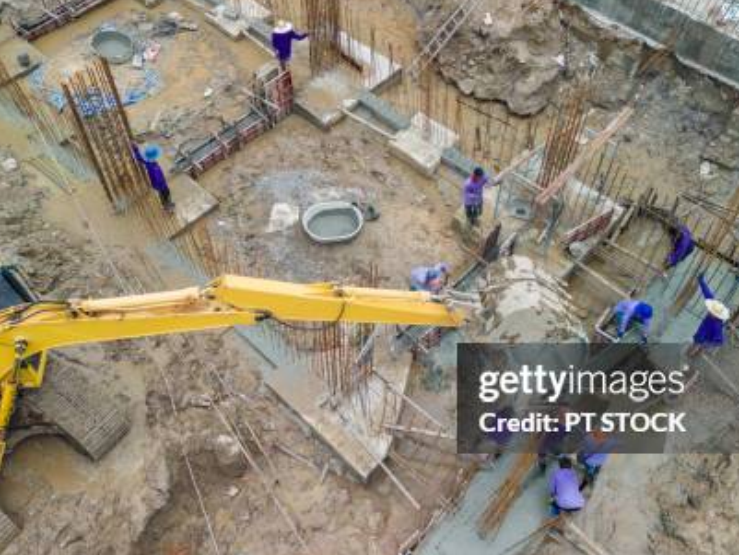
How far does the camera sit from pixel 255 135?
12730mm

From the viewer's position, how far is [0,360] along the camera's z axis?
7.81m

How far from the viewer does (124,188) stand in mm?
11350

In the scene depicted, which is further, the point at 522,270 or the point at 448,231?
the point at 448,231

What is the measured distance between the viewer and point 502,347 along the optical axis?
9.26 m

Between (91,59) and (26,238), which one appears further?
(91,59)

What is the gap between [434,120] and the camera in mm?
13249

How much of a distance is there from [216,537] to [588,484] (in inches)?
173

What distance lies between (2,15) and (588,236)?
1181 centimetres

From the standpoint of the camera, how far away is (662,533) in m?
8.82

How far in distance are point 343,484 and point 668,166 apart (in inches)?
314

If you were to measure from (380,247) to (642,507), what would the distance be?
4997 mm

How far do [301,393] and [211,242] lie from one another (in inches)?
116

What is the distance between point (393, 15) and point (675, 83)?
5.70 metres

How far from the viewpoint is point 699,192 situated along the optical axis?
12.5 metres

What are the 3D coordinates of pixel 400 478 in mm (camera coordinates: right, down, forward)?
(378, 2447, 9142)

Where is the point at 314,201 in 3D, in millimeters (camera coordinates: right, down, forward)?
(-889, -1213, 11855)

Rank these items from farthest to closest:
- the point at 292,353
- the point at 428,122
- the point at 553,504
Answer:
the point at 428,122
the point at 292,353
the point at 553,504

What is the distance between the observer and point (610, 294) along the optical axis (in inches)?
425

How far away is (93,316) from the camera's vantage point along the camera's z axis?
755 cm

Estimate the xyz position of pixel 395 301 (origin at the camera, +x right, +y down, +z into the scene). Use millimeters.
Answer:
(269, 250, 7856)

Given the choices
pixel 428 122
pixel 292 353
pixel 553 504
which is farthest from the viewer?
pixel 428 122

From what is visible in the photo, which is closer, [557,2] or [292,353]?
[292,353]
